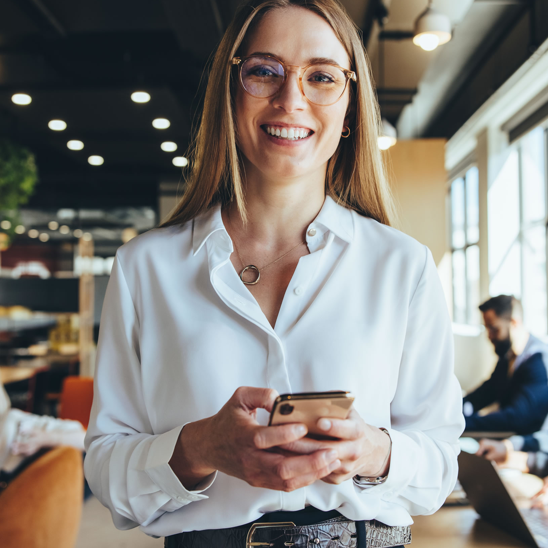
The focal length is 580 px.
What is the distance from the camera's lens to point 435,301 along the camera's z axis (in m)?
1.05

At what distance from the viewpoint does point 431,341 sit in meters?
1.03

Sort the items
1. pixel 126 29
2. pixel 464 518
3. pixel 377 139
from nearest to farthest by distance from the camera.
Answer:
pixel 377 139 < pixel 464 518 < pixel 126 29

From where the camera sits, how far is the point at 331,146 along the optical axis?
1.06 meters

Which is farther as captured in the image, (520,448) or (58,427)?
(58,427)

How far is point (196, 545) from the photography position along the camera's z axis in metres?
0.94

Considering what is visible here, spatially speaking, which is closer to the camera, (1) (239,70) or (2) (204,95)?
(1) (239,70)

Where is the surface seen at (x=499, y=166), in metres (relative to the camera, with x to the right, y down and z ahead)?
(3.02, -1.44, 7.73)

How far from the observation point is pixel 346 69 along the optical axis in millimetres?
1053

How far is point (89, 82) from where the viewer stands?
5.93 metres

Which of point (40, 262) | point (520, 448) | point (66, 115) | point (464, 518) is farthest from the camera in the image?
point (40, 262)

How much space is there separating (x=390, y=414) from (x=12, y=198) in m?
6.37

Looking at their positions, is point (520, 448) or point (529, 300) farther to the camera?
point (529, 300)

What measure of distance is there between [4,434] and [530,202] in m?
6.30

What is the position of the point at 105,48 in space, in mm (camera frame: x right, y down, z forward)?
(-1727, -2307, 5937)

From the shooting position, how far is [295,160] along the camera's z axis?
1019mm

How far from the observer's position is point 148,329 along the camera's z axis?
1020mm

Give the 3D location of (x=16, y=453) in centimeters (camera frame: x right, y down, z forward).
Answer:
(-131, 91, 298)

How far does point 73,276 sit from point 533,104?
19.9 feet

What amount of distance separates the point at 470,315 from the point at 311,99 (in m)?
9.18

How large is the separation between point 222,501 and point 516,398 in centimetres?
287

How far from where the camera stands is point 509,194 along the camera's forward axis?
766 centimetres

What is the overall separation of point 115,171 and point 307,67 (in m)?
9.60
